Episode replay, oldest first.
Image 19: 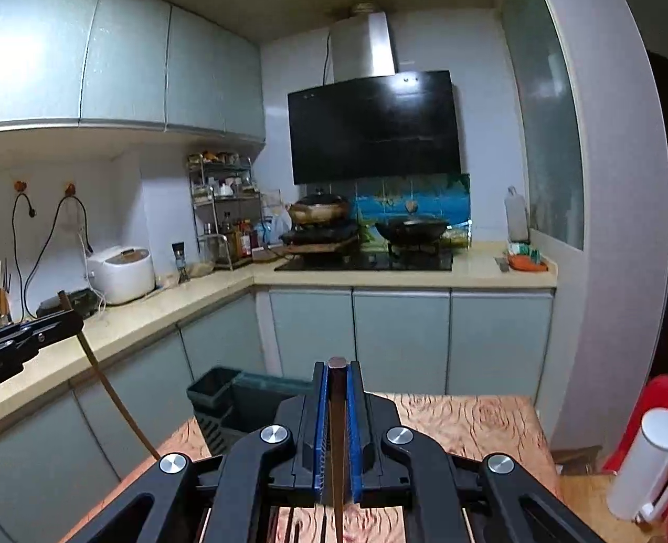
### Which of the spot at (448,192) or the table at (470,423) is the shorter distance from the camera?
Should be the table at (470,423).

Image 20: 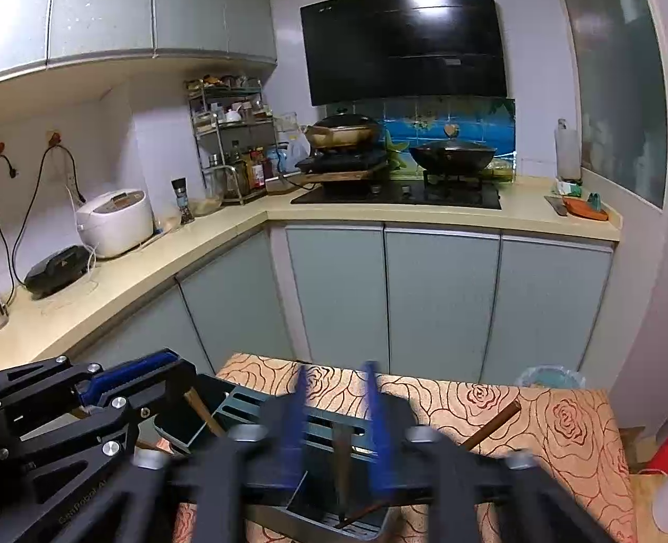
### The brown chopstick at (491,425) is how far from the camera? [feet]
Roughly 0.5 feet from the viewpoint.

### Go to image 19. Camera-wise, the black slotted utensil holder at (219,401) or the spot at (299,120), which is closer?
The black slotted utensil holder at (219,401) is closest.

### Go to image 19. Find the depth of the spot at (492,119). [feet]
Looks like 4.4 feet.

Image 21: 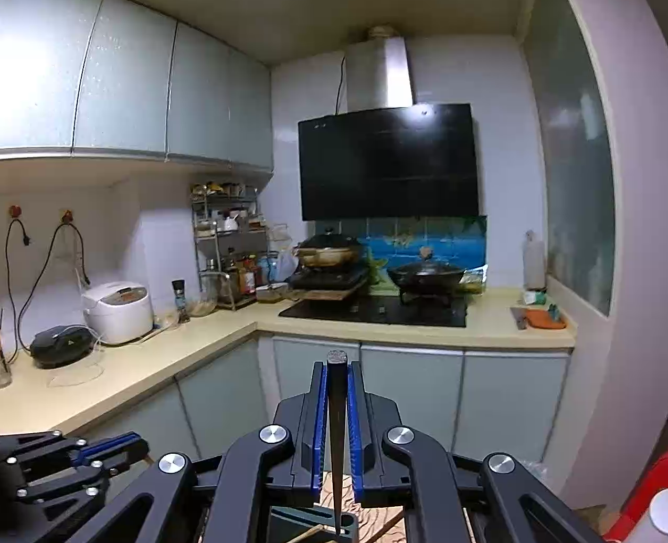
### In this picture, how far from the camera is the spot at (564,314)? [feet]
3.1 feet from the camera.

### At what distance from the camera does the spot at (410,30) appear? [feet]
The camera is 4.2 feet from the spot at (410,30).

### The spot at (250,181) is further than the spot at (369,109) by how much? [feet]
by 1.0 feet

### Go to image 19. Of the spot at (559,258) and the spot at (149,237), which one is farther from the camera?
The spot at (149,237), by depth.

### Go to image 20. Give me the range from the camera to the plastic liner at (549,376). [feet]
It's about 2.9 feet away.

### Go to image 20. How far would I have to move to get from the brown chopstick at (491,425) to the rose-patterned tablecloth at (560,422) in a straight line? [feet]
My estimate is 1.0 feet.

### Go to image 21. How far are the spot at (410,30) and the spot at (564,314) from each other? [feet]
The distance is about 4.9 feet.

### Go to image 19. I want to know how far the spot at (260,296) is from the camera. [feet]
That's 4.5 feet.

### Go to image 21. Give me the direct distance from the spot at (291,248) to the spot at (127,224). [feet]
My estimate is 2.9 feet.

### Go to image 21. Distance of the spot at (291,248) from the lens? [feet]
Roughly 5.8 feet.

